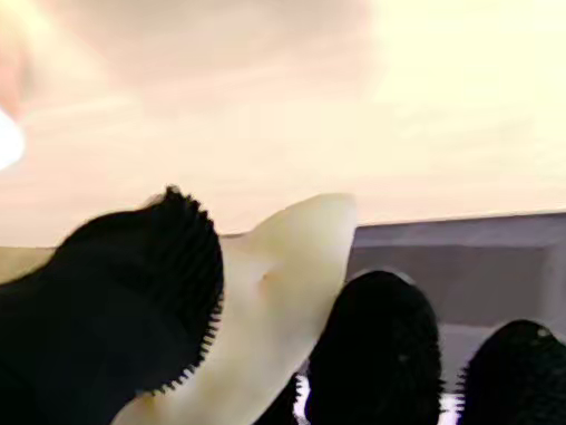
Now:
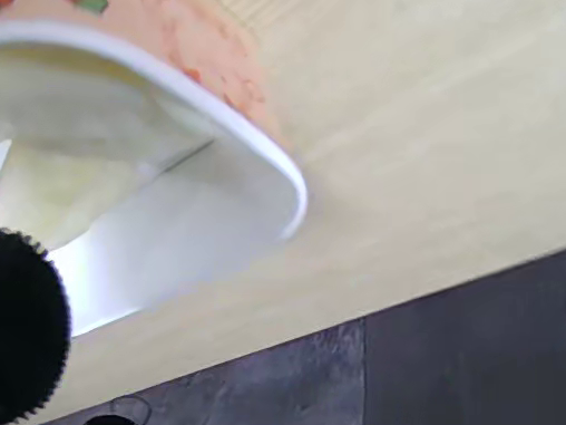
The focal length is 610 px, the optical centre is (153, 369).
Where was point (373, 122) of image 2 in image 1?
[108, 106]
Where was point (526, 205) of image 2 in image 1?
[233, 199]
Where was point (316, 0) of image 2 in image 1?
[51, 13]
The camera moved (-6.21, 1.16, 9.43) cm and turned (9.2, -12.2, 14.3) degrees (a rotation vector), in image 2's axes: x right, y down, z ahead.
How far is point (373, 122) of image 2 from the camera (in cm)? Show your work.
In image 1: (108, 106)
Lens distortion: small
Corrected for the turn = (108, 106) rotated by (-9.2, 12.2, -14.3) degrees = (188, 218)
Parallax in x = 188 − 373 = -185 px
Pixels from centre = 188 − 153 = 35 px
Depth = (focal length × move right − pixels from centre × move ahead) ÷ parallax = (610 × (-6.21) − 35 × 9.43) ÷ (-185) = (-3788.1 − 330.05) ÷ (-185) = -4118.15 ÷ (-185) = 22.3 cm
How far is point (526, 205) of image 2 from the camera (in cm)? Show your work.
In image 1: (233, 199)
Lens distortion: small
Corrected for the turn = (233, 199) rotated by (-9.2, 12.2, -14.3) degrees = (331, 264)
Parallax in x = 331 − 526 = -195 px
Pixels from centre = 331 − 153 = 178 px
Depth = (focal length × move right − pixels from centre × move ahead) ÷ parallax = (610 × (-6.21) − 178 × 9.43) ÷ (-195) = (-3788.1 − 1678.54) ÷ (-195) = -5466.64 ÷ (-195) = 28.0 cm
